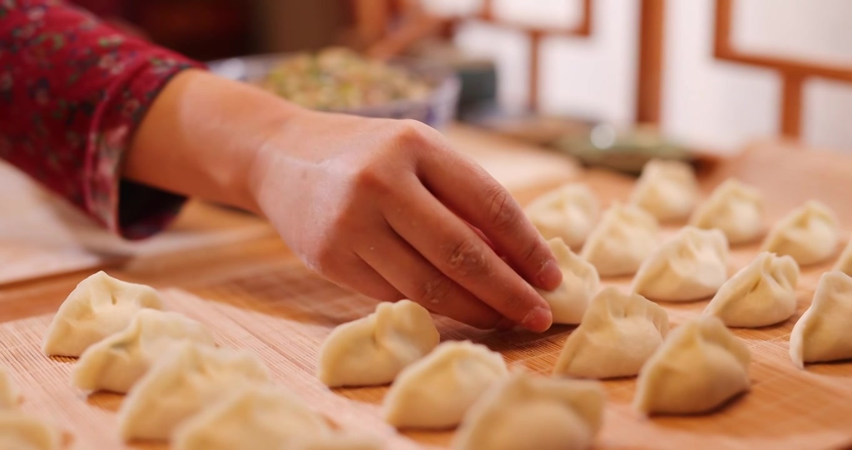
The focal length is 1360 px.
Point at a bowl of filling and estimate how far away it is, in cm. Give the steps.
Pixel: (352, 84)
Edges: (207, 65), (458, 97)
Apparent span = √((458 - 207)² + (97 - 65)²) = 253 px
Real span ≈ 16.2 cm
Depth = focal length · real span / apparent span = 1360 · 16.2 / 253 = 87.1 cm
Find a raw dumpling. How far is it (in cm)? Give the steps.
Pixel: (185, 387)
Edges: (118, 421), (253, 354)
Apparent span = √((253 - 118)² + (421 - 354)²) = 151 px
Real span ≈ 6.0 cm
Depth = focal length · real span / apparent span = 1360 · 6.0 / 151 = 54.0 cm
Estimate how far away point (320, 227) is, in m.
0.604
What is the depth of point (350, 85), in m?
0.849
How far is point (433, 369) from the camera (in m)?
0.547
